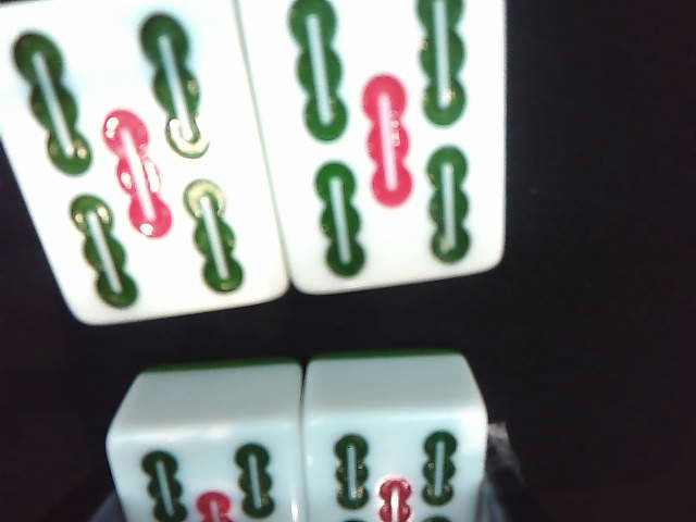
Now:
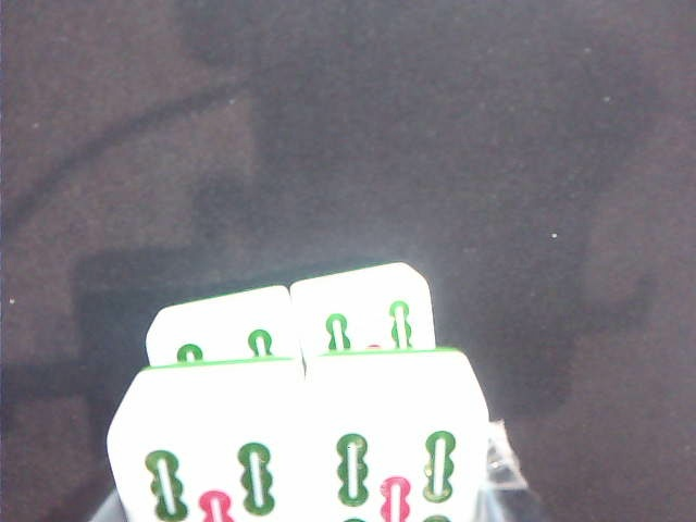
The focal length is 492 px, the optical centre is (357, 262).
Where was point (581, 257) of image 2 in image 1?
out of view
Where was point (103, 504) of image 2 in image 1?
on the gripper
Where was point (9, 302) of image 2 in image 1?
out of view
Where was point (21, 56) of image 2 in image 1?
out of view
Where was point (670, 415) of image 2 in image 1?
out of view
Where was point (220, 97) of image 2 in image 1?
out of view
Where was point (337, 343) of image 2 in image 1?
[316, 63]
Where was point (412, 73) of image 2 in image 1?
out of view
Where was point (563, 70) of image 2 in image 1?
out of view
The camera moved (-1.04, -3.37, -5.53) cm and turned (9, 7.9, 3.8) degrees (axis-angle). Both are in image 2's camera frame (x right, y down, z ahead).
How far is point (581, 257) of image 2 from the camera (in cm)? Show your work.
In image 1: out of view, so can't triangulate
Depth ≈ 15.2 cm
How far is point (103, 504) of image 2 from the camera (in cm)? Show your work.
In image 1: it moves with the camera, so can't triangulate
Depth ≈ 7.6 cm
